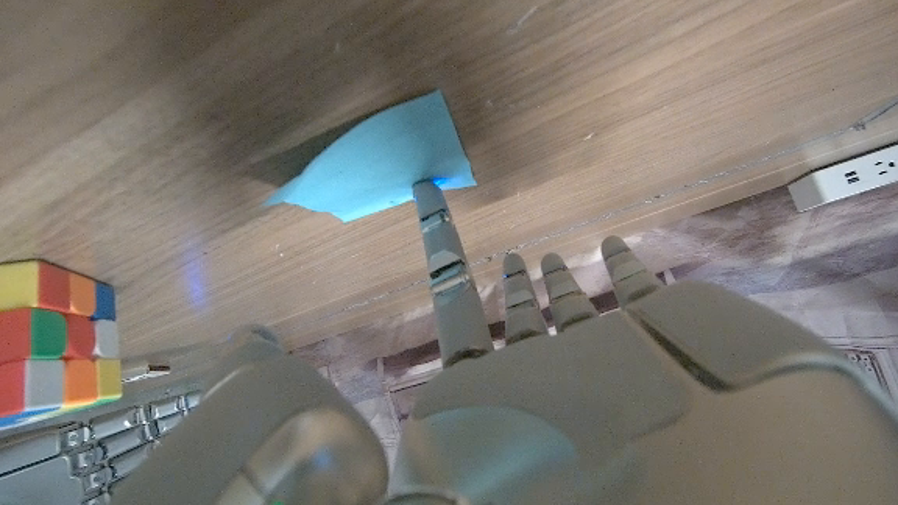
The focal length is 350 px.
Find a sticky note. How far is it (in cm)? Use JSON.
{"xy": [374, 162], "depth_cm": 13.7}
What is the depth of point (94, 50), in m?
0.071
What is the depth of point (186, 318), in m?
0.291
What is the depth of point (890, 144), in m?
0.479
